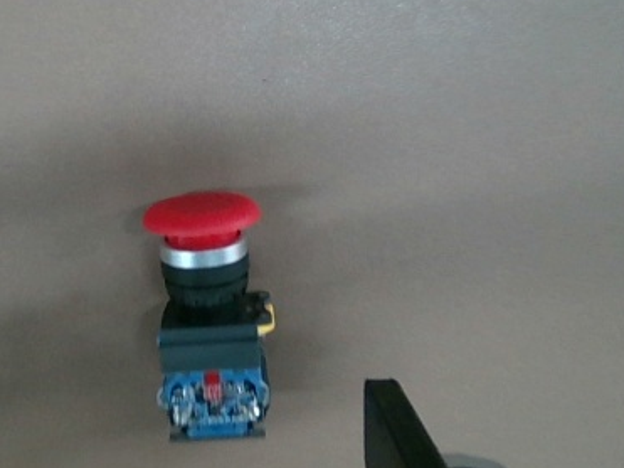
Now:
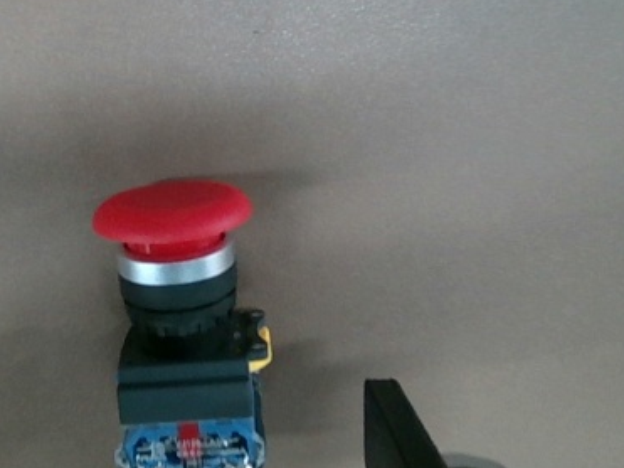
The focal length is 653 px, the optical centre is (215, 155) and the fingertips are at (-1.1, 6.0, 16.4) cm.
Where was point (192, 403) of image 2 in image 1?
[215, 357]
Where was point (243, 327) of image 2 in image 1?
[253, 303]
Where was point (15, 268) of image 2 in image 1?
[79, 256]
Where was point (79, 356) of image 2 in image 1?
[131, 321]
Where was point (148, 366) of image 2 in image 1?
[182, 329]
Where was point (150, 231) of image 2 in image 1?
[183, 228]
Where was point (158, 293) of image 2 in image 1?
[190, 274]
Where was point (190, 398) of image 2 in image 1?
[213, 353]
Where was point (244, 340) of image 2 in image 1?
[254, 312]
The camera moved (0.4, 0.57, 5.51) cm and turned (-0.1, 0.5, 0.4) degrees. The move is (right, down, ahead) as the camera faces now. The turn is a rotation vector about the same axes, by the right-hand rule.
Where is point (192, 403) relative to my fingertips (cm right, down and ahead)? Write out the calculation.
In image 1: (215, 357)
Lens distortion: small
With the camera's turn undone = (215, 357) rotated by (0.1, -0.5, -0.4) degrees = (211, 356)
Parallax in y = 356 − 403 = -47 px
Pixels from centre = 356 − 155 = 201 px
Depth = (focal length × move down − pixels from centre × move ahead) ÷ parallax = (653 × 0.57 − 201 × 5.51) ÷ (-47) = (372.21 − 1107.51) ÷ (-47) = -735.3 ÷ (-47) = 15.6 cm
Right of the camera = (x − centre x) × depth ÷ focal length = (192 − 215) × 15.6 ÷ 653 = -0.5 cm
Down from the camera = (y − centre y) × depth ÷ focal length = (403 − 155) × 15.6 ÷ 653 = 5.9 cm
Offset = (right, down, depth) − fingertips = (-0.5, 5.9, 15.6) − (-1.1, 6.0, 16.4) = (0.6, -0.1, -0.8) cm
If I closed now, would that point be between the fingertips? yes
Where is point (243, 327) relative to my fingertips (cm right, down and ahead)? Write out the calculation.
In image 1: (253, 303)
Lens distortion: small
With the camera's turn undone = (253, 303) rotated by (0.1, -0.5, -0.4) degrees = (248, 301)
Parallax in y = 301 − 327 = -26 px
Pixels from centre = 301 − 155 = 146 px
Depth = (focal length × move down − pixels from centre × move ahead) ÷ parallax = (653 × 0.57 − 146 × 5.51) ÷ (-26) = (372.21 − 804.46) ÷ (-26) = -432.25 ÷ (-26) = 16.6 cm
Right of the camera = (x − centre x) × depth ÷ focal length = (243 − 215) × 16.6 ÷ 653 = 0.7 cm
Down from the camera = (y − centre y) × depth ÷ focal length = (327 − 155) × 16.6 ÷ 653 = 4.4 cm
Offset = (right, down, depth) − fingertips = (0.7, 4.4, 16.6) − (-1.1, 6.0, 16.4) = (1.8, -1.6, 0.2) cm
If I closed now, would that point be between the fingertips? maybe
